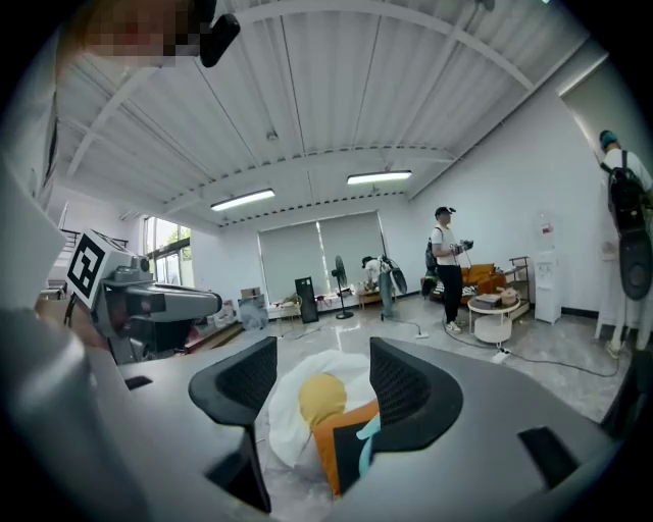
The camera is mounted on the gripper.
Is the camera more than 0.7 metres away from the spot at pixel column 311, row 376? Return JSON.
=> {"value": true}
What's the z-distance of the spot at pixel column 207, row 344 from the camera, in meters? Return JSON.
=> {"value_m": 2.31}
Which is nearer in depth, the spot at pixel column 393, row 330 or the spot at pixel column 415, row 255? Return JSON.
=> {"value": "spot at pixel column 393, row 330"}
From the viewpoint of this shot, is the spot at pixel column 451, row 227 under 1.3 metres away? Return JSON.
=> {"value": false}
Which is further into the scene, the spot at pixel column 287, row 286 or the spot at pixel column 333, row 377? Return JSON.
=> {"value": "spot at pixel column 287, row 286"}
